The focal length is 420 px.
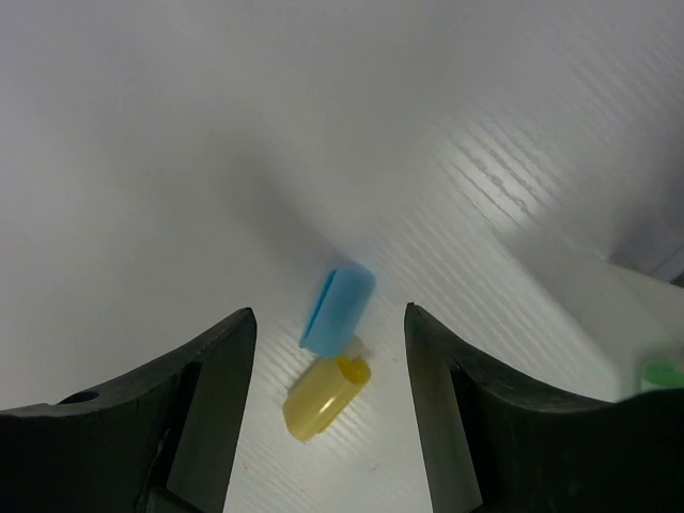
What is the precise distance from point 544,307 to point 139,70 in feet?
0.684

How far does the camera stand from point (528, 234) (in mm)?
187

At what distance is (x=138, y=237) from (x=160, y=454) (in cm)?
14.4

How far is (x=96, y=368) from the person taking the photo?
209 millimetres

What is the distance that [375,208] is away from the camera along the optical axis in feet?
0.616

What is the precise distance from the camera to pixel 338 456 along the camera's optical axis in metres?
0.213

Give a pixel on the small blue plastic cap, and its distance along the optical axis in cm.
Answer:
(340, 302), 17.9 cm

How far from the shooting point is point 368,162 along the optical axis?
0.184 meters

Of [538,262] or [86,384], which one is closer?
[538,262]

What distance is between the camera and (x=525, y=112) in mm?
177

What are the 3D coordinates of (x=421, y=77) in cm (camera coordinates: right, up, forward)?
(3.2, 7.6, 17.6)

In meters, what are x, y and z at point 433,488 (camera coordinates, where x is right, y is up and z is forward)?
(0.022, -0.057, 0.104)

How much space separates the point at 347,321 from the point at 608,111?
14.1 cm

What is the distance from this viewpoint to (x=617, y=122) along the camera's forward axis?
17.7 cm

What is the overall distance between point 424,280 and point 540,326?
0.059 meters

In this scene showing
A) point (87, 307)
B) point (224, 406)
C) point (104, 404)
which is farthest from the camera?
point (87, 307)

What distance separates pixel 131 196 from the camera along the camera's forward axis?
19.1 cm

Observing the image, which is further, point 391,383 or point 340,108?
point 391,383
